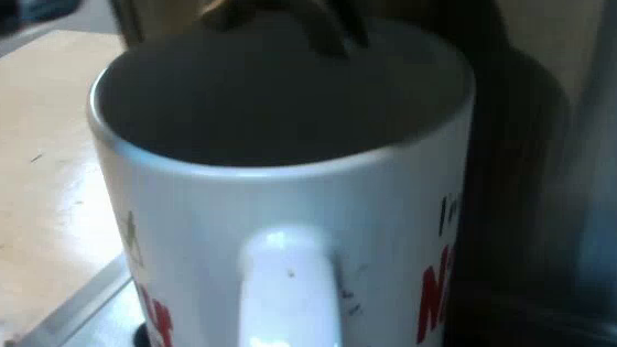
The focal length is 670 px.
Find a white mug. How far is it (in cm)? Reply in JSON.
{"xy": [288, 240], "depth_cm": 12.2}
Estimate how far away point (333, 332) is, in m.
0.105
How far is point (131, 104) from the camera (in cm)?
14.0
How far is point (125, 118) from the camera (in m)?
0.136
